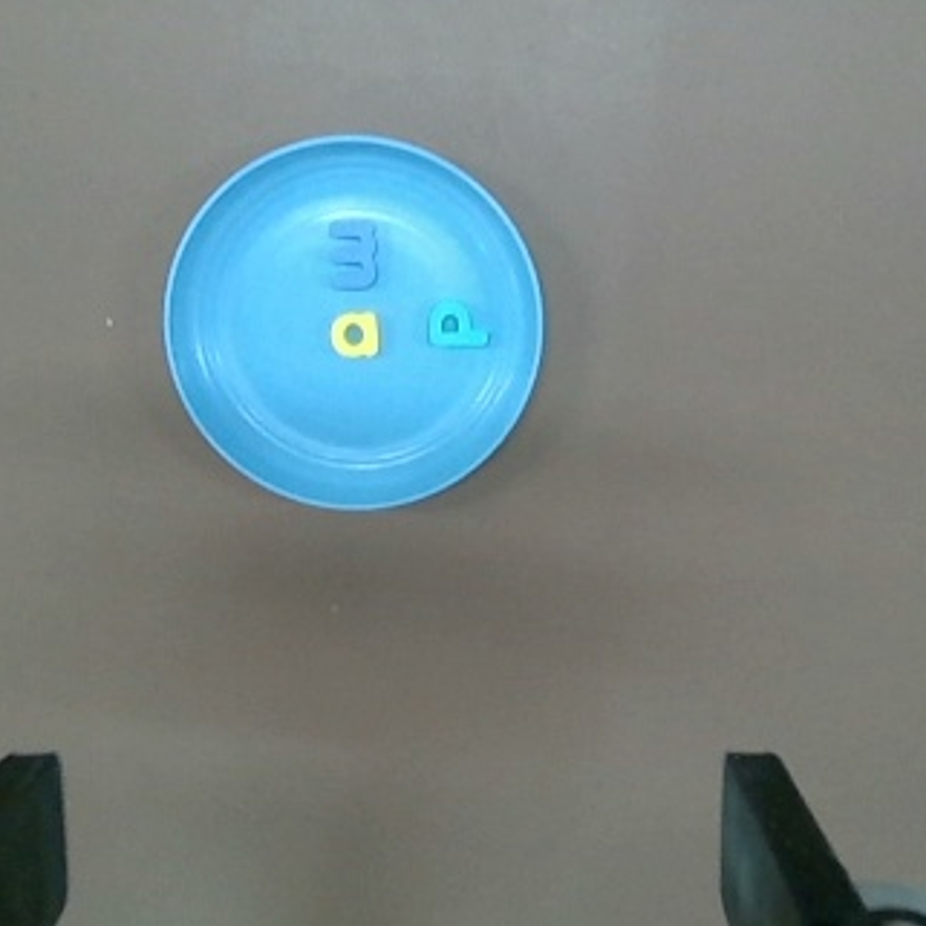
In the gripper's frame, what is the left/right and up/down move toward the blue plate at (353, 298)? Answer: left: 2.0in, up: 2.1in
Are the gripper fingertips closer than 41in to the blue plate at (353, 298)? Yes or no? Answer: yes
